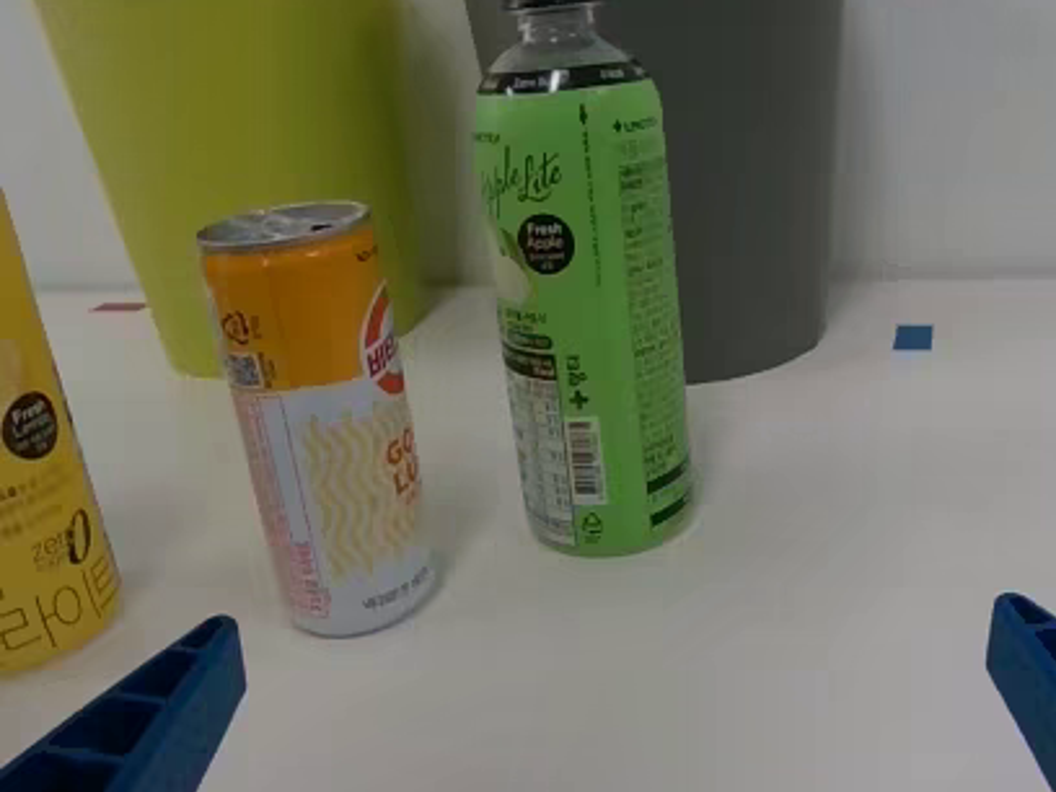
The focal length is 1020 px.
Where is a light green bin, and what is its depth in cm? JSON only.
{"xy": [234, 133], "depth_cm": 52.2}
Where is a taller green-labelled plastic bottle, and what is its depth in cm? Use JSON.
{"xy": [588, 265], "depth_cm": 32.3}
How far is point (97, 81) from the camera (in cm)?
51.8
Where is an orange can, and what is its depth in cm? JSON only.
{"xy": [322, 412], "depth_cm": 30.2}
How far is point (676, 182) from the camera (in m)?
0.463
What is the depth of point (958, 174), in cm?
60.7
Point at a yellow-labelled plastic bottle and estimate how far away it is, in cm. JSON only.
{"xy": [42, 495], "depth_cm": 32.1}
